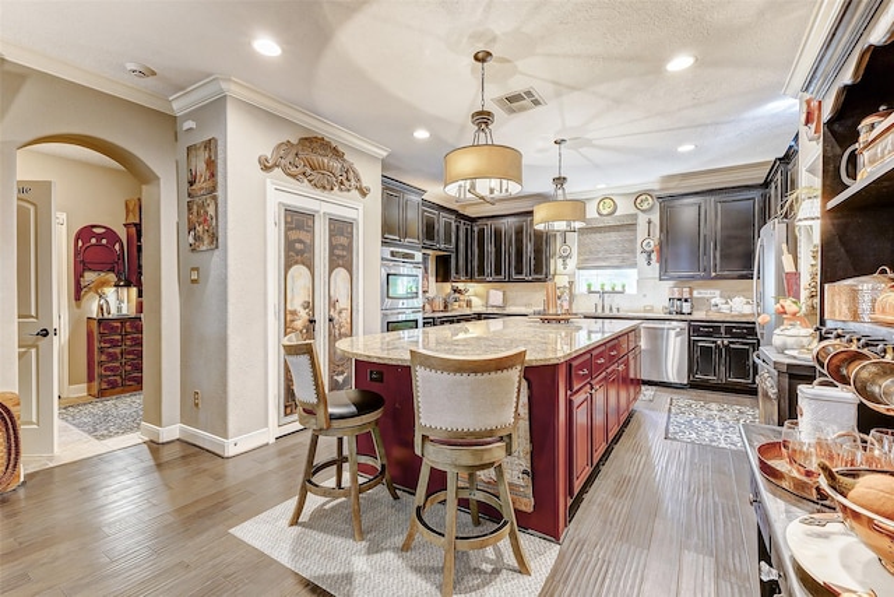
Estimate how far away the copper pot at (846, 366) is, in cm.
88.6
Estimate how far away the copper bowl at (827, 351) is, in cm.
98.6
